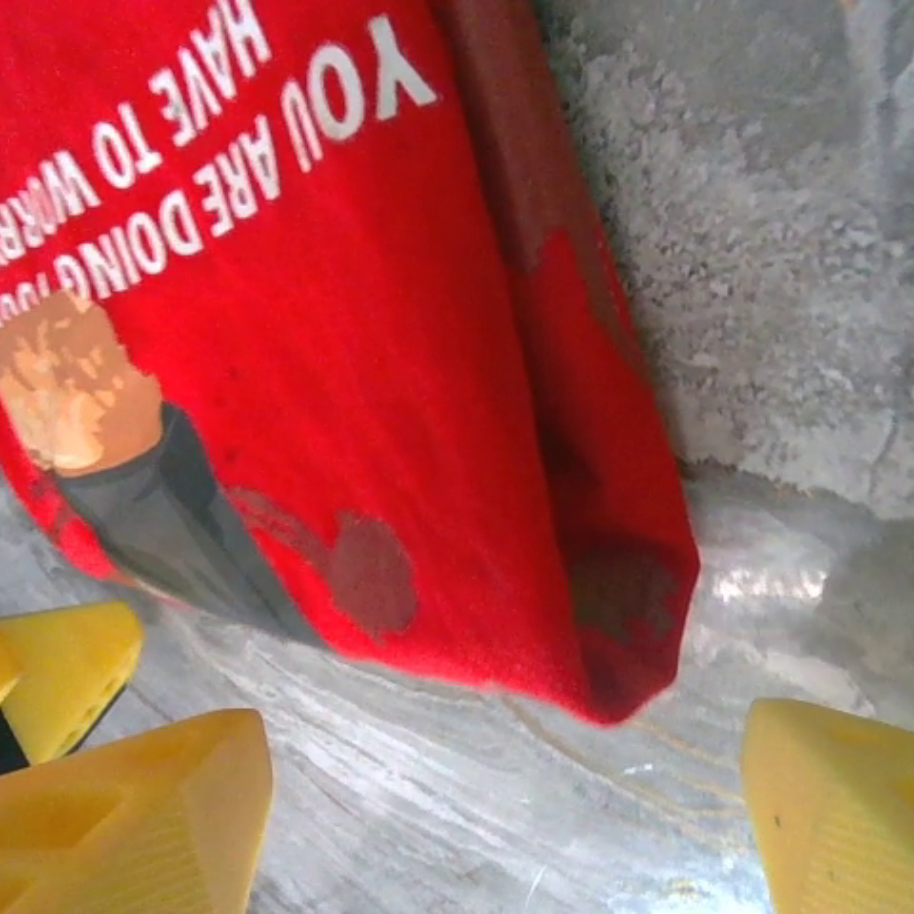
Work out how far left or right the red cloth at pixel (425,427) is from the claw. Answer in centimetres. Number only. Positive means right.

-0.9

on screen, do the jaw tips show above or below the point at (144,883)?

above

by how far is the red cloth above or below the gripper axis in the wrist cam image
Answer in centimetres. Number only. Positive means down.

-3.9

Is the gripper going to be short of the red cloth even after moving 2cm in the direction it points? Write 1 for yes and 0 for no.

0

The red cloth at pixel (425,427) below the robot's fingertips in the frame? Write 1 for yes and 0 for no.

0

